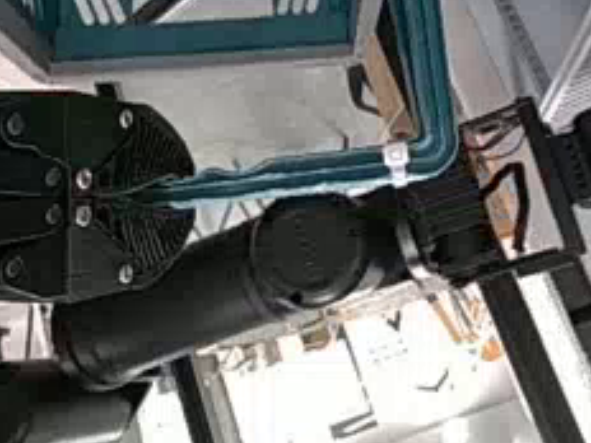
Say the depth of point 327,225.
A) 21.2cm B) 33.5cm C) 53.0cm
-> B
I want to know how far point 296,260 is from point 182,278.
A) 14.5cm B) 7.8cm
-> B
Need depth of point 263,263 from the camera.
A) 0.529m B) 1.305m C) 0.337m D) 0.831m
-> C
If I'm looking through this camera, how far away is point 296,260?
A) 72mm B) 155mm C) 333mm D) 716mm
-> C
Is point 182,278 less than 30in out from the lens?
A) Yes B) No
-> A
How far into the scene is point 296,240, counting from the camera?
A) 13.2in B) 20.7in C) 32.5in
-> A
